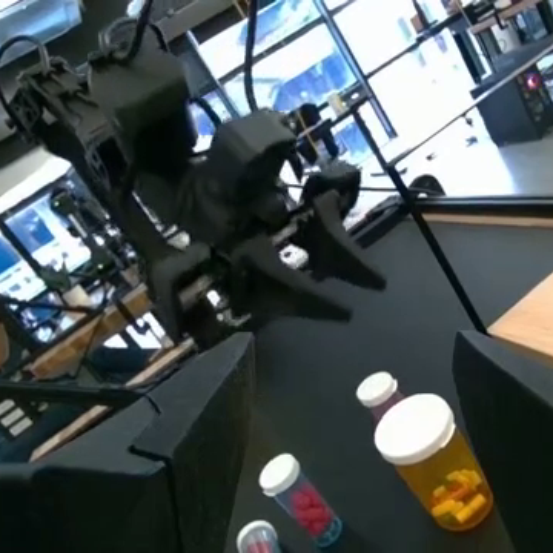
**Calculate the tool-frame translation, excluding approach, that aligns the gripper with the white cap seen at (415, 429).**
Right 4.0 cm; down 11.2 cm.

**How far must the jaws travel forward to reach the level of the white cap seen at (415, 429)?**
12.2 cm.

